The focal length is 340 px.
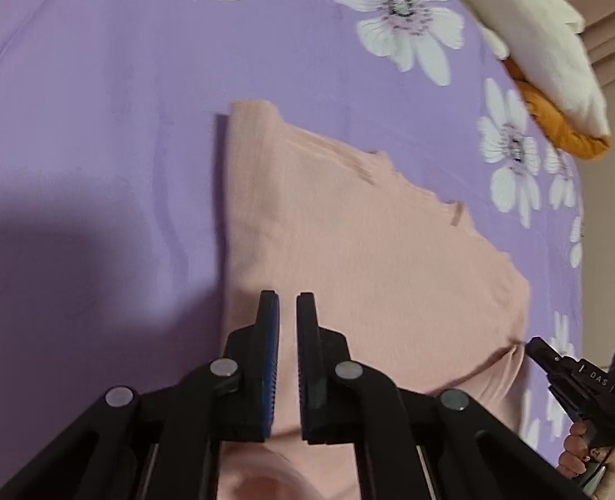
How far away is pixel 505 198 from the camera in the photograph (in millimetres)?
432

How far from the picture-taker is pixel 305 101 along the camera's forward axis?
0.232m

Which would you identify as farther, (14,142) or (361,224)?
(361,224)

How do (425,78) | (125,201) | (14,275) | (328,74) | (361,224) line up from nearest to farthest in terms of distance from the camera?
1. (14,275)
2. (125,201)
3. (361,224)
4. (328,74)
5. (425,78)

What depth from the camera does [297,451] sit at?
0.463 feet

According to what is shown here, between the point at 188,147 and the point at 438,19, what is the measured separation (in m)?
0.440

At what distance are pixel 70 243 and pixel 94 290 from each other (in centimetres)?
2.3

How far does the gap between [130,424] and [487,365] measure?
0.315 m

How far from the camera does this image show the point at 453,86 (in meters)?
0.397

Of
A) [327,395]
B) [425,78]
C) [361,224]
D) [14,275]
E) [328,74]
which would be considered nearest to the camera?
[327,395]

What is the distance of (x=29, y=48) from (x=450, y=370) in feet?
1.168

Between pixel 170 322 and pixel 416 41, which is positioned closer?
pixel 170 322

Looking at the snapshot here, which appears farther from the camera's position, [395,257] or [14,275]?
[395,257]

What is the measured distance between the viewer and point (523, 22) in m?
0.433

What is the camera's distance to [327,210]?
0.194 m

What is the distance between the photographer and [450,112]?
0.381 m

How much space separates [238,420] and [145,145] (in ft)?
0.452

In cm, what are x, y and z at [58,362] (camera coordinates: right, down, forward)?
(-9.9, 4.9, 10.5)

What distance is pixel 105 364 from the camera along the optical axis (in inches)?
4.64

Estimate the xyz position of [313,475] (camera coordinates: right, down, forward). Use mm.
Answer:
(4, 114, 144)

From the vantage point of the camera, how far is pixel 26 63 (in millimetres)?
109

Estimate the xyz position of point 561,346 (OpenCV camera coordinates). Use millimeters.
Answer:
(523, 213, 539)

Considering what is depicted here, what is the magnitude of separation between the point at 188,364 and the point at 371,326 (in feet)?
0.358
